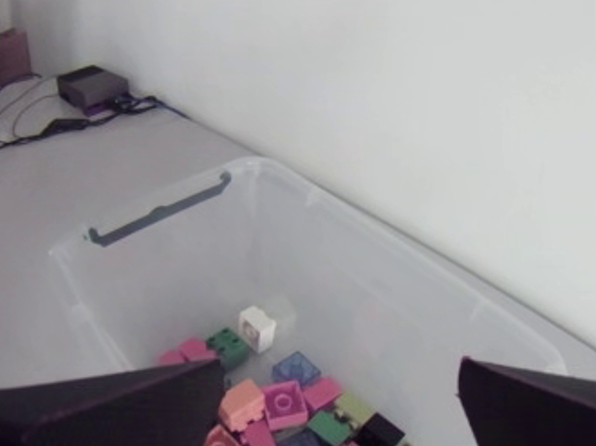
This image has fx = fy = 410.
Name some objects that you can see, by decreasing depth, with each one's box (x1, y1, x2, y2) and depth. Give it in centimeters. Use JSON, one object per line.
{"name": "green toy block", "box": [206, 329, 251, 370], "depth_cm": 36.5}
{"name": "blue toy block", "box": [271, 352, 321, 388], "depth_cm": 36.0}
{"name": "pink toy block", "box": [177, 338, 217, 361], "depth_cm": 34.6}
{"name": "pink toy block", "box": [302, 377, 341, 412], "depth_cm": 33.4}
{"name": "green toy block", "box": [334, 392, 376, 428], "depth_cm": 32.6}
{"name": "pink toy block", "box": [262, 381, 309, 432], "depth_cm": 31.3}
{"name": "pink toy block", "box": [219, 379, 264, 432], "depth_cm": 28.2}

